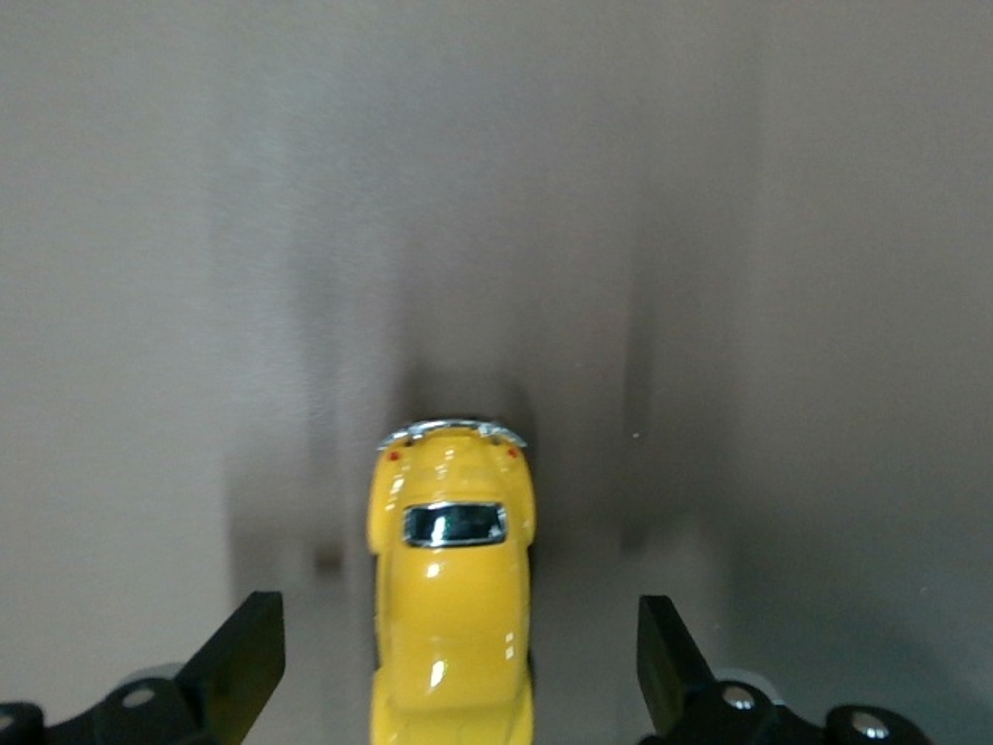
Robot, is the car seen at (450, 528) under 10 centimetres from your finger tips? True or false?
true

